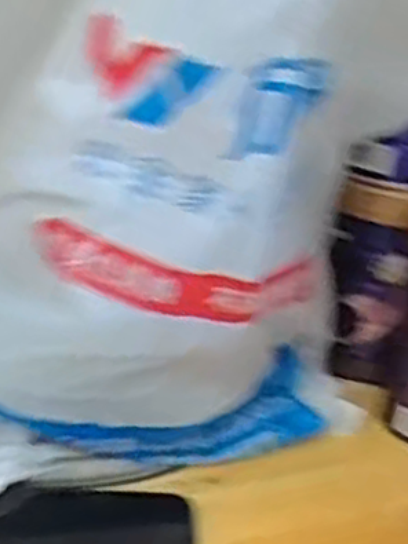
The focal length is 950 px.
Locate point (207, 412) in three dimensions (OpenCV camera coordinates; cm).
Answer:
(0.3, 10.4, 70.0)

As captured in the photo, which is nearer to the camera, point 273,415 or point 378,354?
point 273,415

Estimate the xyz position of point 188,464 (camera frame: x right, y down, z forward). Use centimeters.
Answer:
(-1.2, 14.9, 72.7)

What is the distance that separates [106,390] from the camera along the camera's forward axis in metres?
0.64

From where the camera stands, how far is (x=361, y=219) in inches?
33.01

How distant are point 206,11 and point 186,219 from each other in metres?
0.12

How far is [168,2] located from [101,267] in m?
0.16

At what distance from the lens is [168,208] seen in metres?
0.60

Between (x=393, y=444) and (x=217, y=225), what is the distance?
11.64 inches

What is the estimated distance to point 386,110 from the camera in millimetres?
759

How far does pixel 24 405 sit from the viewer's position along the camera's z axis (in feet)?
2.12

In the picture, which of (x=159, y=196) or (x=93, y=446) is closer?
(x=159, y=196)

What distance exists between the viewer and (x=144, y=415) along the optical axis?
675 millimetres

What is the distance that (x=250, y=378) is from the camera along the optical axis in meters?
0.70

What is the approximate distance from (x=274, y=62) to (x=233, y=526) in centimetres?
31.9

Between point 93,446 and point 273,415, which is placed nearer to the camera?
point 93,446

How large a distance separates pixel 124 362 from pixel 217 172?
137 millimetres

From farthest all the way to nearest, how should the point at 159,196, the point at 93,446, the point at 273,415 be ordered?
the point at 273,415 → the point at 93,446 → the point at 159,196

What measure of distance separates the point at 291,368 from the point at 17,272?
0.26 metres

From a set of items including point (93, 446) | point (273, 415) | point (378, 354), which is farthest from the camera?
point (378, 354)

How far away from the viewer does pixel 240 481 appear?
28.32 inches

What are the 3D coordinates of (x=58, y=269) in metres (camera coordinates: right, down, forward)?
(-0.095, -0.001, 0.623)

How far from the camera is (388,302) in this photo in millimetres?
858
